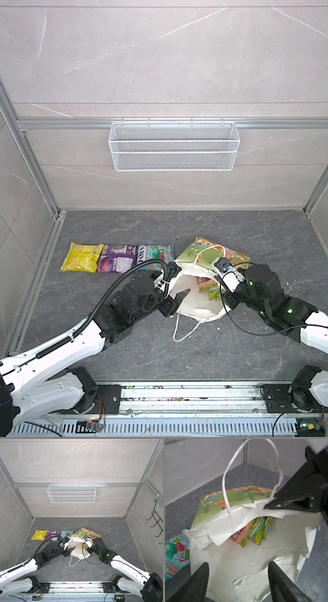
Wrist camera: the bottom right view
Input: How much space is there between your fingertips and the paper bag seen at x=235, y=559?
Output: 187 millimetres
